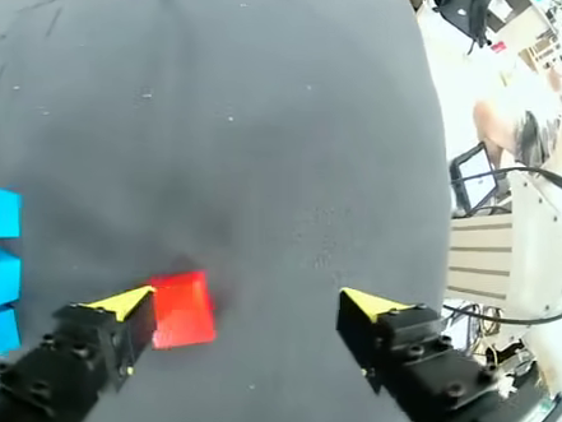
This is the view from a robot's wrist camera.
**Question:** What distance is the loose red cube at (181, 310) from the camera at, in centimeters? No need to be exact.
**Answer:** 11 centimeters

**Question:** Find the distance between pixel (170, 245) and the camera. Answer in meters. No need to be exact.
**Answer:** 0.14 meters

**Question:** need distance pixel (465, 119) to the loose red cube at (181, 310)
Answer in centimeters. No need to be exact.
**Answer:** 146 centimeters

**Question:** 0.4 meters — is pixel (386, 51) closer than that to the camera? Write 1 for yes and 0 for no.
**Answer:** 1

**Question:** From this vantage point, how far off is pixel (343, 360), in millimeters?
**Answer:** 159 millimeters

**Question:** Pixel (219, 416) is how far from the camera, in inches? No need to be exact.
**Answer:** 5 inches

